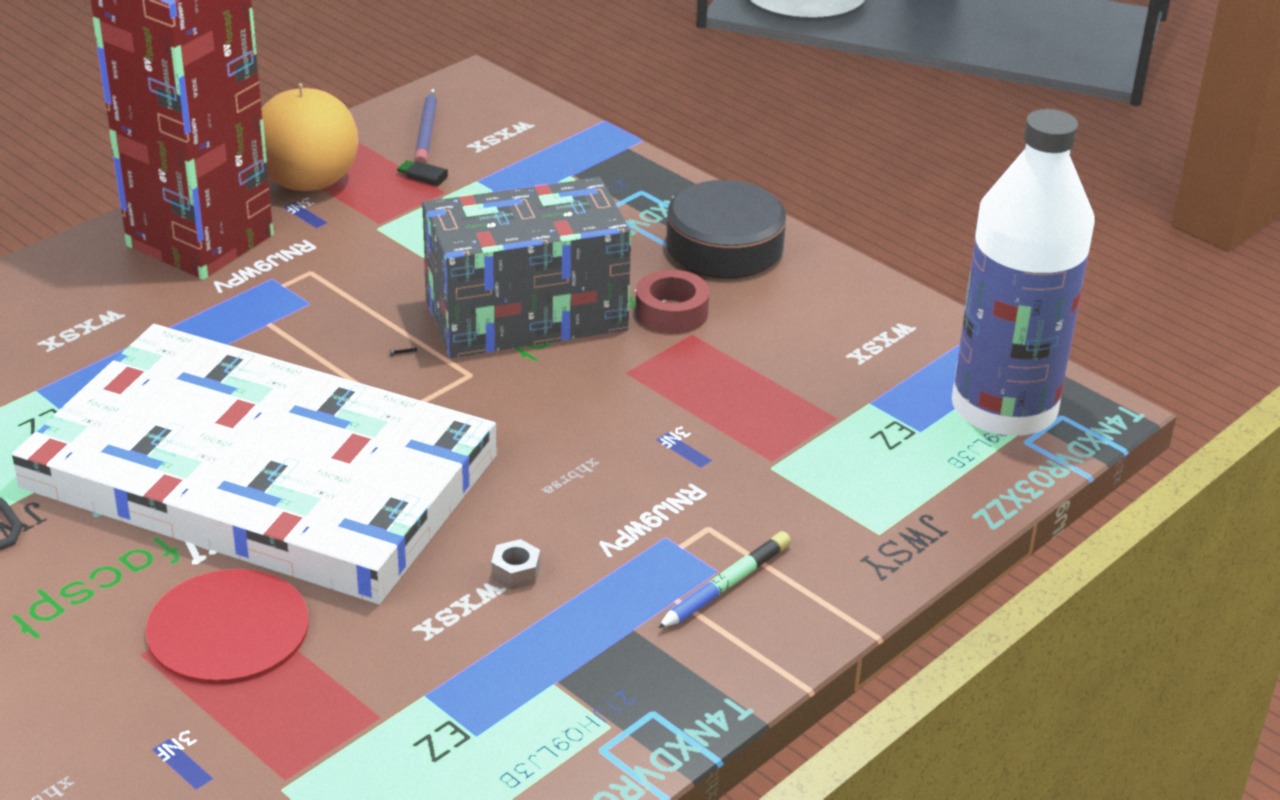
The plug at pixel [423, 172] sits one hundred fifty-four centimetres from the camera.
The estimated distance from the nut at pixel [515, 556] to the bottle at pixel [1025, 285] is thirty-five centimetres.
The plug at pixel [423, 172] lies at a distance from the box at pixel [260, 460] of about thirty-eight centimetres.
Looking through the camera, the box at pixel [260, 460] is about one hundred twenty-four centimetres away.
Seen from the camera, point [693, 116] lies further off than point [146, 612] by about one hundred ninety-one centimetres.
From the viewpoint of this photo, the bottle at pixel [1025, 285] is one hundred twenty-five centimetres away.
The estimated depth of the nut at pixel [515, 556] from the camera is one hundred twenty-one centimetres.
